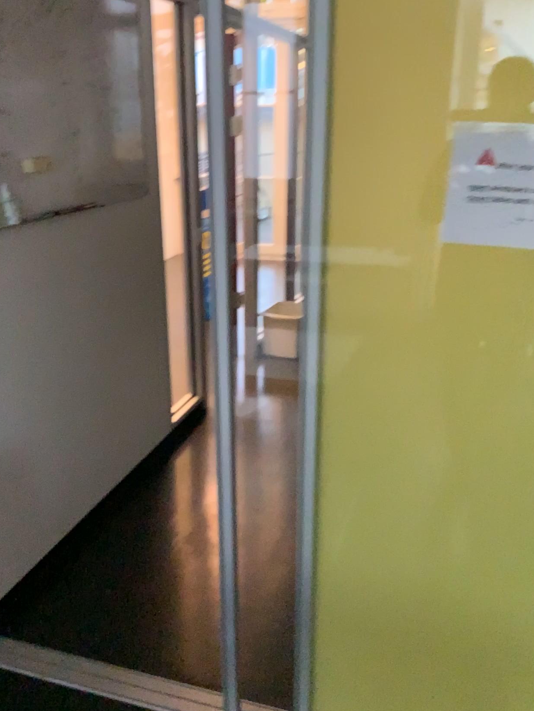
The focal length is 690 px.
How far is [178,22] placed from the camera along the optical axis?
10.3 feet

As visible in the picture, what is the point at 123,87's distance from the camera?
276 cm

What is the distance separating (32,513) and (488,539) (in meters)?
1.61

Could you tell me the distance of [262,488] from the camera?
314cm

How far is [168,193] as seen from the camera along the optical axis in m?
3.34

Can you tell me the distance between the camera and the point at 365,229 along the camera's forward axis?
4.76 feet

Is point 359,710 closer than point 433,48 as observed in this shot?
No

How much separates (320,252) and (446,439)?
19.6 inches

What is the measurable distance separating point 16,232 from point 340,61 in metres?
1.29

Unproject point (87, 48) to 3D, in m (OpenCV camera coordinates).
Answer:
(-0.64, -1.10, 2.48)

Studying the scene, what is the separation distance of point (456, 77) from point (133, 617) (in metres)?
1.92

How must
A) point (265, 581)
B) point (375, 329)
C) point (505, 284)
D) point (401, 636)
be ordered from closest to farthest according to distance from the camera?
point (505, 284) < point (375, 329) < point (401, 636) < point (265, 581)

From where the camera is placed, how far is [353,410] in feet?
5.19

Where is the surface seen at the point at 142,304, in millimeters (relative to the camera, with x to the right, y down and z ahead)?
(-571, -238, 3174)

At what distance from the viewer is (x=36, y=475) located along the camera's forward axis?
2.45m

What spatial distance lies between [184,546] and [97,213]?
136cm

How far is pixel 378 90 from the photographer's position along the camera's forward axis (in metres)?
1.36

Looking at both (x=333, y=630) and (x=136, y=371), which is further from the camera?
(x=136, y=371)

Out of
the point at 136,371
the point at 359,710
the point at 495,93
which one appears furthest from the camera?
the point at 136,371

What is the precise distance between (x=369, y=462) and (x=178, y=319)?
7.10ft

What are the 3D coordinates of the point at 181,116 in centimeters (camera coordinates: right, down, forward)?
(-42, -117, 340)

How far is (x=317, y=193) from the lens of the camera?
4.76 feet

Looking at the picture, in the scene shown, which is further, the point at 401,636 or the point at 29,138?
the point at 29,138
